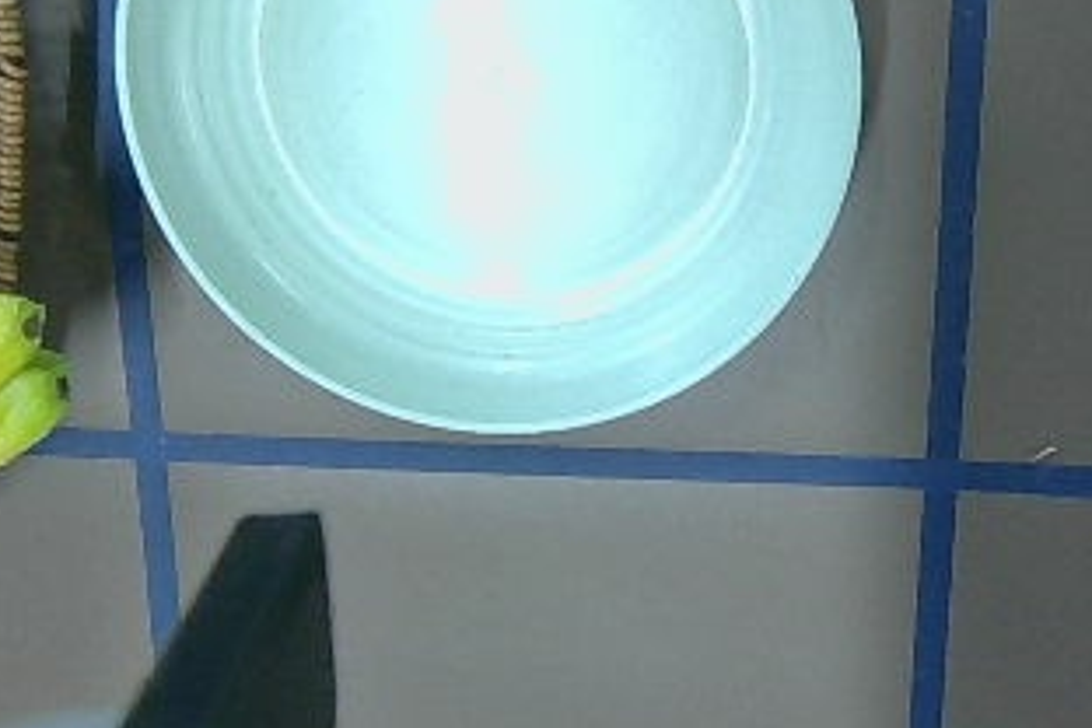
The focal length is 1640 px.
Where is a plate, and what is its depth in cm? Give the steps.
Pixel: (488, 29)
Endpoints: (117, 66), (859, 66)
Apparent span = 859 - 117 = 742 px
Real span: about 19.7 cm
Distance = focal length * real span / apparent span = 1640 * 19.7 / 742 = 43.5 cm
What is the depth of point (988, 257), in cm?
46.2
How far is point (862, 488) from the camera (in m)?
0.485
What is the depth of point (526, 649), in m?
0.509
